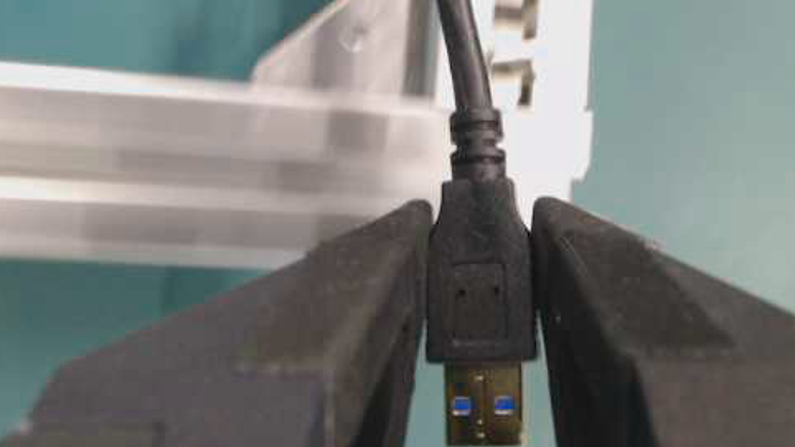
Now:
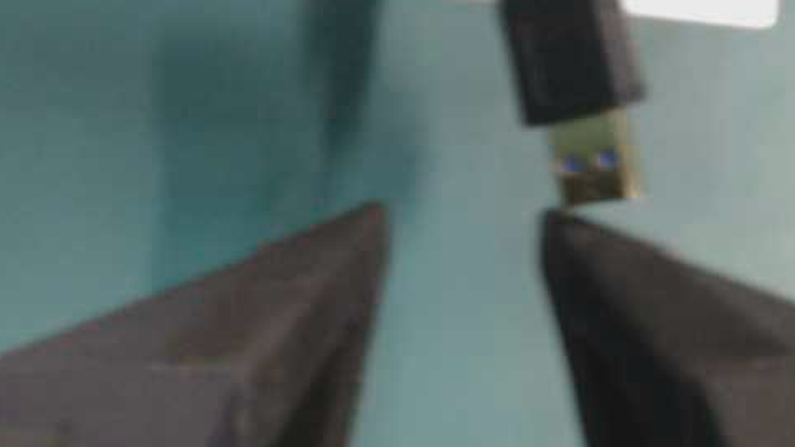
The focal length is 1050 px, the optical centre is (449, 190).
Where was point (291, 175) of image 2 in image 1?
hidden
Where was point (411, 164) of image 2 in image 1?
hidden
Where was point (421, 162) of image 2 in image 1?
hidden
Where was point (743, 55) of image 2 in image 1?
hidden
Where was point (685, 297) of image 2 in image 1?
on the gripper
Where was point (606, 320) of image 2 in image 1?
on the gripper
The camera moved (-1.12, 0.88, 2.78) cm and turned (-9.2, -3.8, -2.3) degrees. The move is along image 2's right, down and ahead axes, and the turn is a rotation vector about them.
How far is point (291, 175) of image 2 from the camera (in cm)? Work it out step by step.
In image 1: hidden, so can't triangulate
Depth ~ 16.4 cm
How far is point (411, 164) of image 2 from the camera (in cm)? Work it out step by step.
In image 1: hidden, so can't triangulate
Depth ~ 16.8 cm
